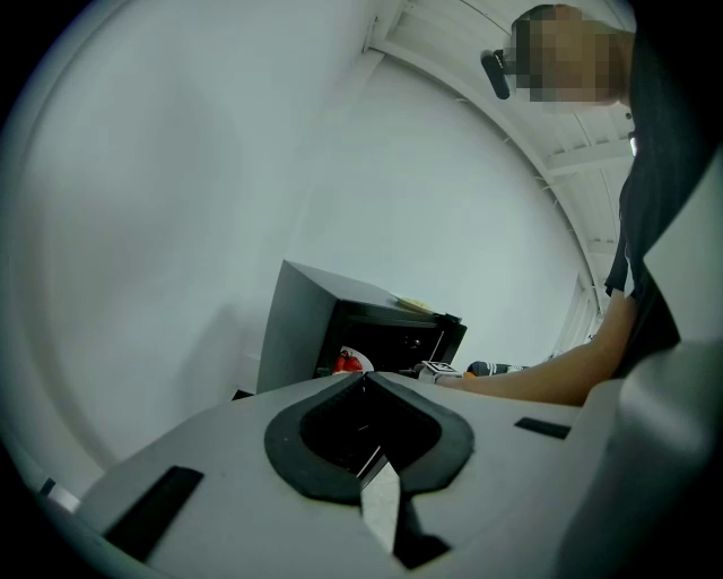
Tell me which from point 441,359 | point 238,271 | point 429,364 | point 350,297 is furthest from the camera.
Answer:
point 238,271

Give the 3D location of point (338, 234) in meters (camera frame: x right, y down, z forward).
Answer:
(-0.129, -0.300, 0.914)

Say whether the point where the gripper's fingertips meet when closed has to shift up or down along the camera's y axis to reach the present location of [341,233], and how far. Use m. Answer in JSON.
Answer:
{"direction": "up", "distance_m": 0.361}

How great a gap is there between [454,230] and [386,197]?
52.1 centimetres

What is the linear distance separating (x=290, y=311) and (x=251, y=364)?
35.90 inches

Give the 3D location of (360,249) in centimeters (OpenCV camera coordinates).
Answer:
(-0.4, -22.5, 95.5)

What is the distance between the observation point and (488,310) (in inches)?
49.26

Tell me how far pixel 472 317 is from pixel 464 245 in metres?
0.575

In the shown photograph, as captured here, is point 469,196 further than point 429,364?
Yes

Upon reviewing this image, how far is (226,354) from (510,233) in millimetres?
2263

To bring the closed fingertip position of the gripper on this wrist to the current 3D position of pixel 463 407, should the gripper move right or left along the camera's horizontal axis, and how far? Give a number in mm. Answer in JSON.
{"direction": "right", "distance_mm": 38}

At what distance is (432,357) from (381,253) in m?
0.668

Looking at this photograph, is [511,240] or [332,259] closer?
[332,259]

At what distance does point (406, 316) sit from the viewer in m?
0.328

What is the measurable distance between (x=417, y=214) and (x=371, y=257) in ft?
1.324

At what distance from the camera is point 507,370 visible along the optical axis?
1404 millimetres

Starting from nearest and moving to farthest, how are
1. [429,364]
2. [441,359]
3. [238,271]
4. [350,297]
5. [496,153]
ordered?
[350,297] → [429,364] → [441,359] → [238,271] → [496,153]

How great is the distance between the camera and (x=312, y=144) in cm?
76.9

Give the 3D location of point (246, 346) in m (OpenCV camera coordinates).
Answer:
(-0.706, 0.356, 0.906)

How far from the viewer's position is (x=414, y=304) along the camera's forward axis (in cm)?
40.0

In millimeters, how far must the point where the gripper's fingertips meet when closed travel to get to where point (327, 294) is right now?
154

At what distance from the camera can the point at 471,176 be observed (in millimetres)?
1001

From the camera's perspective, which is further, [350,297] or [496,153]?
[496,153]

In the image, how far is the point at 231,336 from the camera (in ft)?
2.723

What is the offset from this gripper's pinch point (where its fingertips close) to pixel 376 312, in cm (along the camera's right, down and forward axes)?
(1.6, -1.5, 16.3)

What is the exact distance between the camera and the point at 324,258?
3.034 feet

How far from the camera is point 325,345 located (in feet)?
0.764
